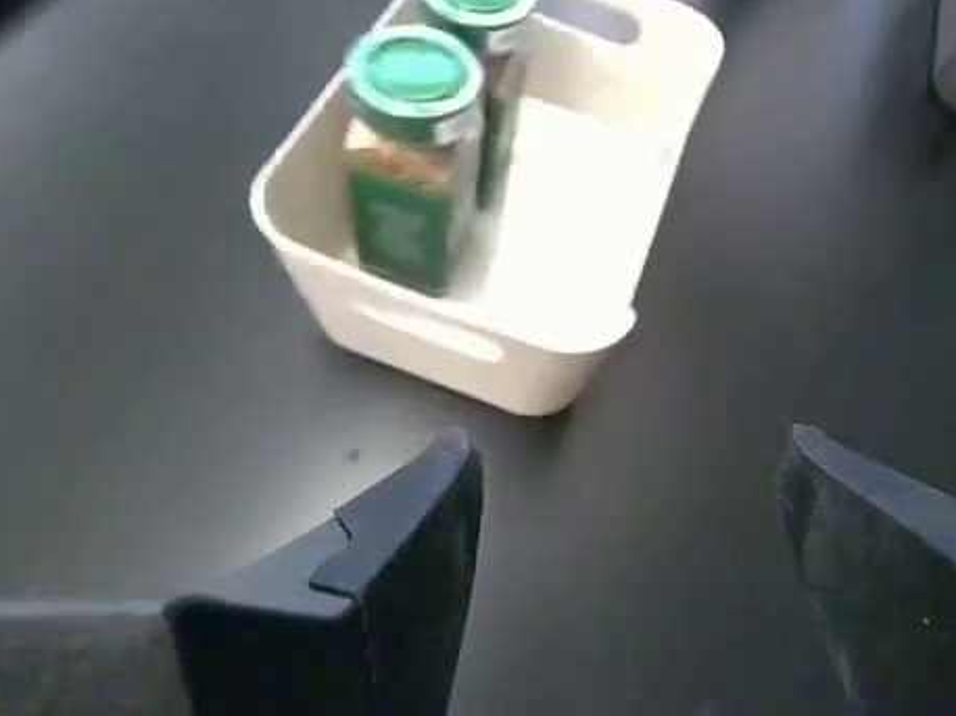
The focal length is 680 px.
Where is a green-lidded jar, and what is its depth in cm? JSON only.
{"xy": [414, 69], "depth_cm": 22.6}
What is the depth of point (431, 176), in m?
0.238
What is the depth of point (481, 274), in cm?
32.3
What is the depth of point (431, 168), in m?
0.235
